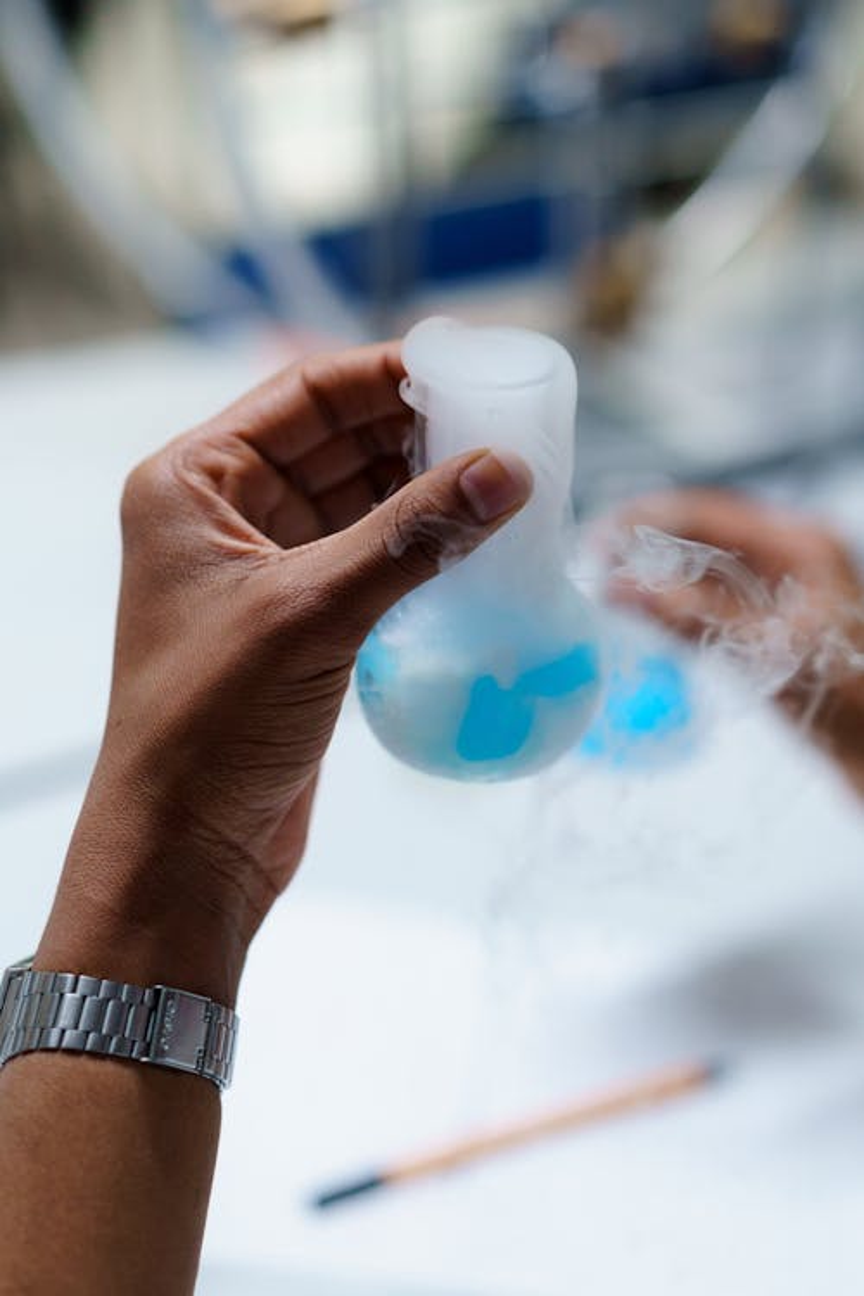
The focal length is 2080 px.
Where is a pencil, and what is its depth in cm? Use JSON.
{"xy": [533, 1129], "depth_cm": 68.9}
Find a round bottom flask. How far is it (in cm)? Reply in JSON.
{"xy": [498, 600], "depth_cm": 56.8}
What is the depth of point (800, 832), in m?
0.851
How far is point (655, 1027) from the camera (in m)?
0.737
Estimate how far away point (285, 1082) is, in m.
0.701
